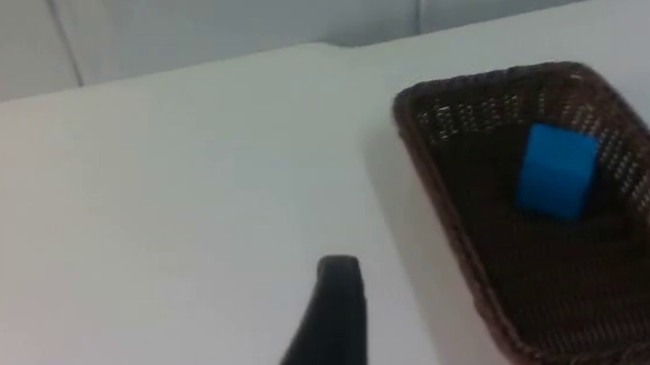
How far does the camera sit from the basket, in m? Answer in JSON.
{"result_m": 0.535}

What depth does the camera see the small blue block at, in m? Answer in JSON.
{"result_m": 0.567}

What distance is there between the small blue block at (561, 157) and the basket at (570, 293), in m? Answer in JSON.
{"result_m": 0.103}

